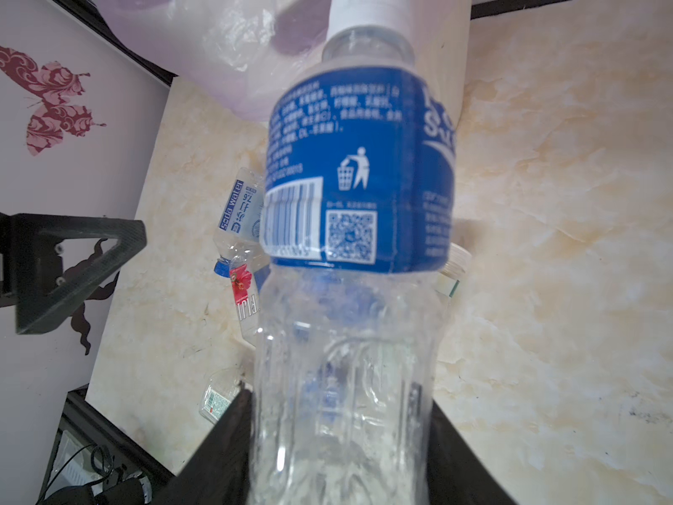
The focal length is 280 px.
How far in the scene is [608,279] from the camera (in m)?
0.280

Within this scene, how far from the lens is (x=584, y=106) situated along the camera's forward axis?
30.7 centimetres

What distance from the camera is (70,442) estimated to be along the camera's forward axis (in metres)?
0.591

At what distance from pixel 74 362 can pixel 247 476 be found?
811mm

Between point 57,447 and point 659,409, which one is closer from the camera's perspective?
point 659,409

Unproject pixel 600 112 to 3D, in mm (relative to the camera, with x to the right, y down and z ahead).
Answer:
(281, -140, 301)

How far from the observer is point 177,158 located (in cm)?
59.6

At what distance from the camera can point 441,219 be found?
0.238ft

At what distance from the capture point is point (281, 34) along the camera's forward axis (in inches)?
5.37

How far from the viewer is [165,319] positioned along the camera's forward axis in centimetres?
53.4

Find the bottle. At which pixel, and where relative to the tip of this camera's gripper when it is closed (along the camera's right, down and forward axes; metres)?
[354,218], offset (0.007, -0.054, -0.031)

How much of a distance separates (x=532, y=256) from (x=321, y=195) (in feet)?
1.058

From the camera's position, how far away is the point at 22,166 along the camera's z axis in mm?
507

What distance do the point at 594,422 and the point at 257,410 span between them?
0.341m

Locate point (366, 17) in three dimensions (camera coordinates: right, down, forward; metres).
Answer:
(0.009, -0.066, 0.083)

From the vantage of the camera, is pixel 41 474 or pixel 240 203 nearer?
pixel 240 203

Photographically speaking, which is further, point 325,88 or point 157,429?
point 157,429

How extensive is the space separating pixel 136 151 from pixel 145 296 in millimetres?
343
